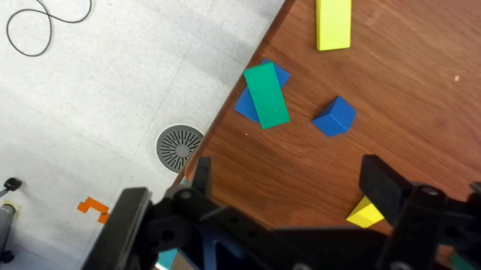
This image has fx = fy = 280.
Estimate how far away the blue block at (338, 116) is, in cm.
29.5
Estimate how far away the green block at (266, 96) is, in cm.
26.2
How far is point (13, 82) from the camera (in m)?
1.10
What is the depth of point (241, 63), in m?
1.03
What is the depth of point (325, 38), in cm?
26.4
